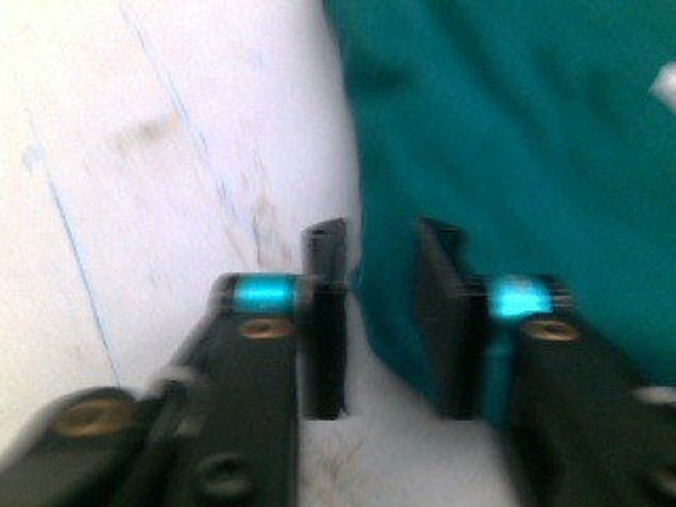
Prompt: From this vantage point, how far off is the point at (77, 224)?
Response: about 0.159 m

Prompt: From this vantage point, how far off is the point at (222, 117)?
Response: about 0.173 m

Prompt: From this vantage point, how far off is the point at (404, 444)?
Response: about 0.125 m

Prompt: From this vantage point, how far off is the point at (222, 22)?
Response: about 0.193 m

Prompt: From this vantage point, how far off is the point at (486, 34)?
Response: about 0.173 m

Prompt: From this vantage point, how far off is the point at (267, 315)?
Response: about 0.080 m

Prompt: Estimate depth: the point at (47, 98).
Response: about 0.184 m

